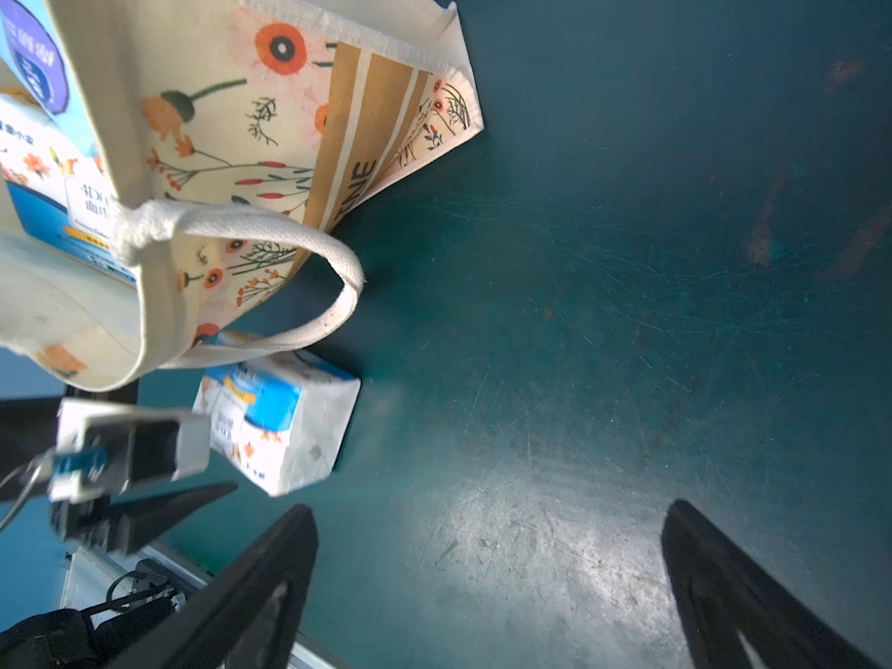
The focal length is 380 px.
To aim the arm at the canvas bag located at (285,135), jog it 11.1 centimetres left and 8.1 centimetres up.
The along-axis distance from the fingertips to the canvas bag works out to 16.9 centimetres.
